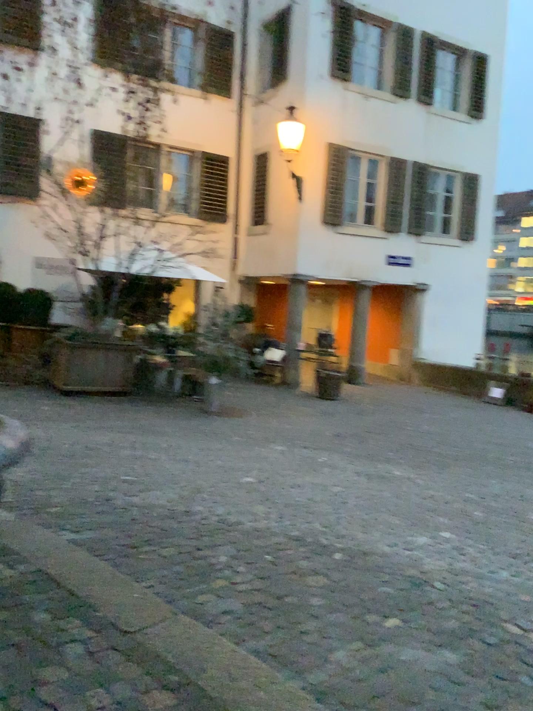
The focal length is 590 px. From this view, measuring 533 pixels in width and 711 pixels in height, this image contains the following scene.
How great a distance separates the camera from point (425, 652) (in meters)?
2.65

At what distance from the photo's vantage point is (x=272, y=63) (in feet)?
9.77

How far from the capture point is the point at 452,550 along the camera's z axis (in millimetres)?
3730

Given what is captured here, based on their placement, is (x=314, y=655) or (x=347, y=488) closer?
(x=314, y=655)

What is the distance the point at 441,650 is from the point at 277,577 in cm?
95

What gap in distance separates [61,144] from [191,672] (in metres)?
3.00

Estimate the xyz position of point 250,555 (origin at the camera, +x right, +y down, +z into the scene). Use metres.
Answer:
(-0.09, 1.24, 3.51)

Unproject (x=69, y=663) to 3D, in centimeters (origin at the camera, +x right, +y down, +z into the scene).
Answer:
(-72, 116, 216)

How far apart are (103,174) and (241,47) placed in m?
1.26

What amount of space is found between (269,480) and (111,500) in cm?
138

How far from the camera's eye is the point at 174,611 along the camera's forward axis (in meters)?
2.82

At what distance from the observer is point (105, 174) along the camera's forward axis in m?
3.69

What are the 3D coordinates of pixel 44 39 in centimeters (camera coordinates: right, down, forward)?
(-129, -180, 343)

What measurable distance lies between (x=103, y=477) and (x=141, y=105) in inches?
109

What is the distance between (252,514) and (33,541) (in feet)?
5.00

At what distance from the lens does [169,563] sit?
3334 mm

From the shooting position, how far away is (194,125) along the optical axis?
327 cm

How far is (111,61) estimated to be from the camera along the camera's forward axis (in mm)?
3547

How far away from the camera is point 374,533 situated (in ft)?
13.0
